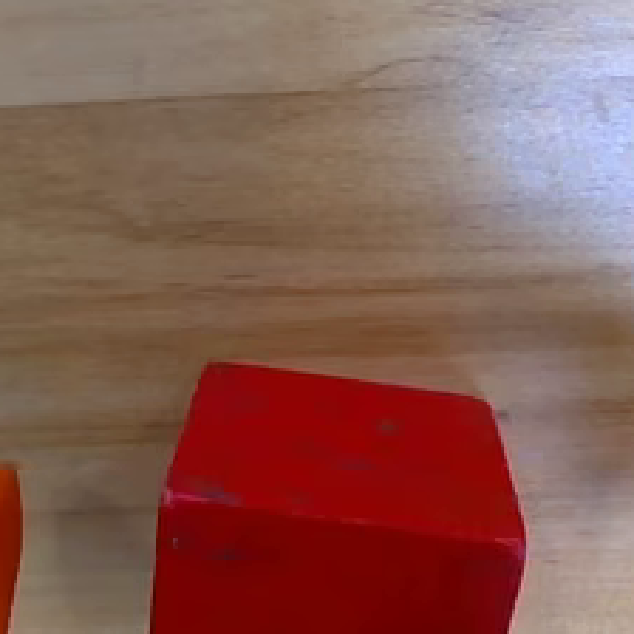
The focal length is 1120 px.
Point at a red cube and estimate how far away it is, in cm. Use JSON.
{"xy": [332, 567], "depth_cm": 11.5}
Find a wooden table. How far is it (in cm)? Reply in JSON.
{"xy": [216, 1], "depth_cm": 13.7}
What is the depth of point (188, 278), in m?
0.152
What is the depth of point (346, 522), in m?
0.113
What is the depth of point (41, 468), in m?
0.165
